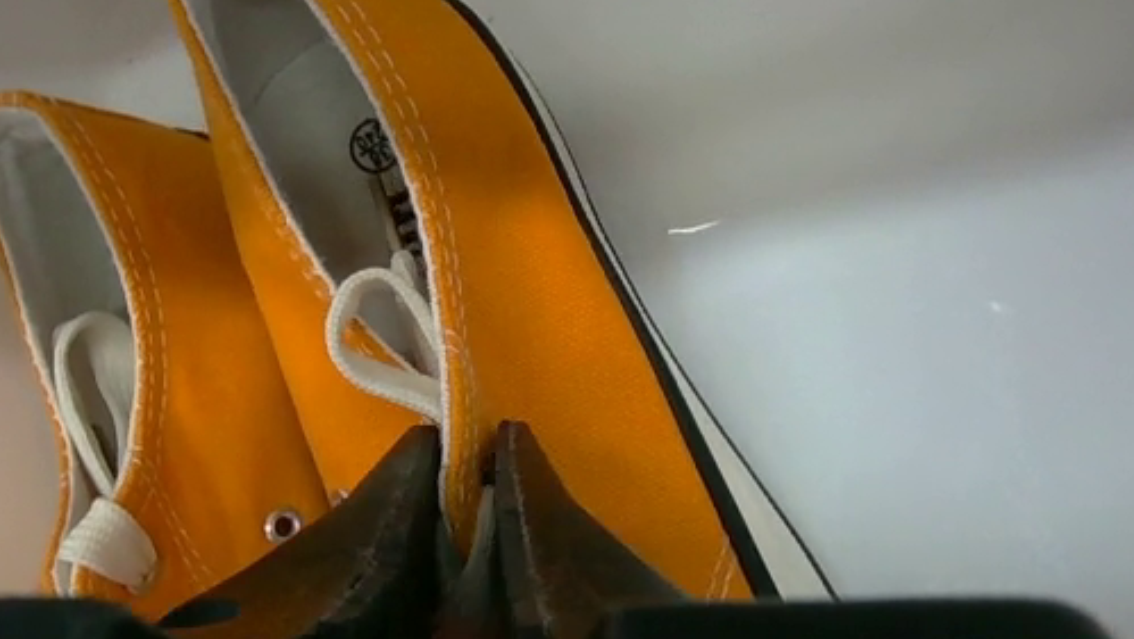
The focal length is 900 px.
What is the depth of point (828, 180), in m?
0.195
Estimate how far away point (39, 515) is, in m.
0.206
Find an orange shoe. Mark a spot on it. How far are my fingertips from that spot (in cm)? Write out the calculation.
Where the fingertips would meet: pixel (468, 448), depth ≈ 14.9 cm
Orange shoe: pixel (326, 133), depth ≈ 14.9 cm
Ahead = object depth − fingertip depth = 14.9 − 14.9 = 0.0 cm
Right of the fingertips ≈ -2.4 cm
Down from the fingertips ≈ -5.2 cm
Straight-line distance = √(ahead² + right² + down²) = √(0.0² + (-2.4)² + (-5.2)²) = 5.7 cm
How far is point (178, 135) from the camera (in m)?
0.192
